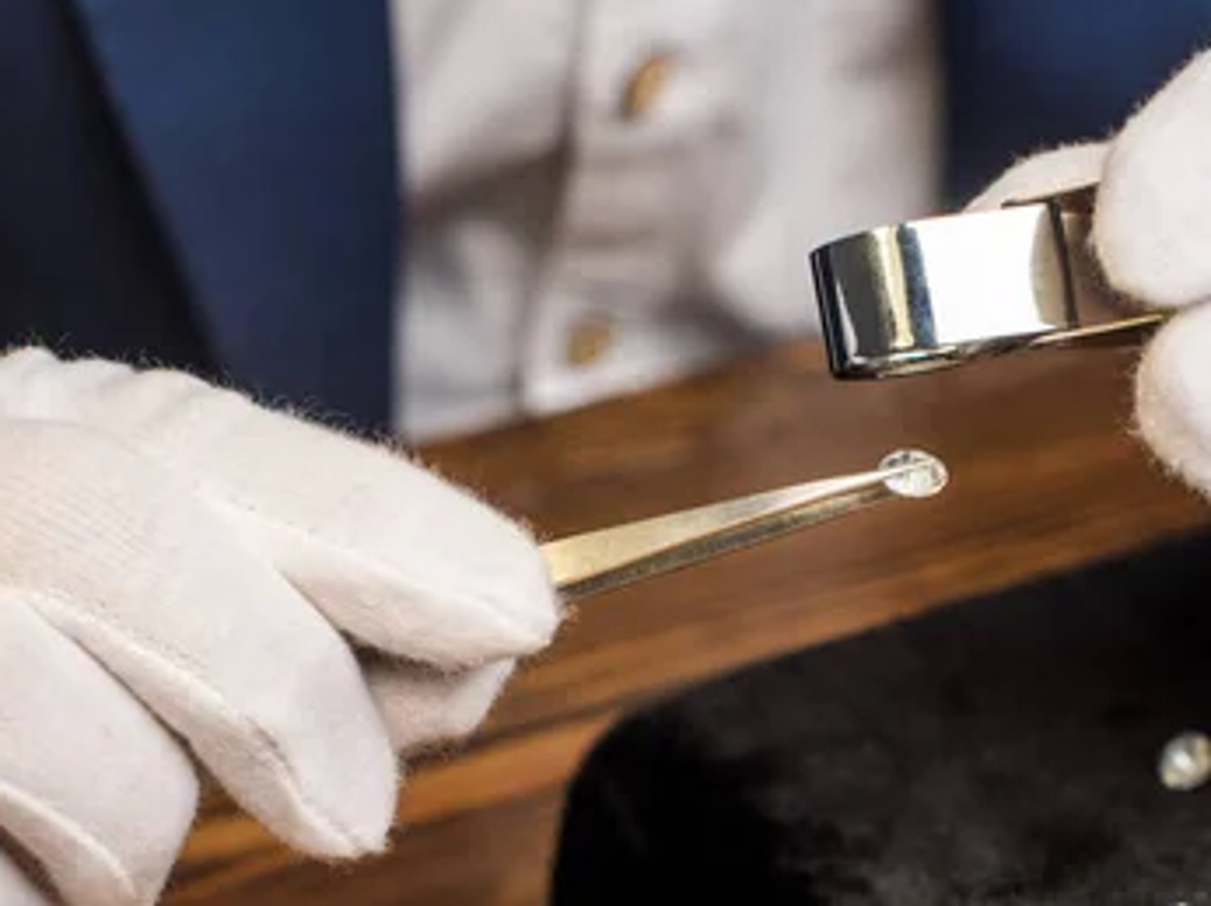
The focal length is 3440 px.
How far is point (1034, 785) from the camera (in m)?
0.46
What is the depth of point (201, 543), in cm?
38.7
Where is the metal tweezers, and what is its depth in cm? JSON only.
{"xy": [729, 526], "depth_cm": 40.3}
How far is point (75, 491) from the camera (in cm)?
38.5
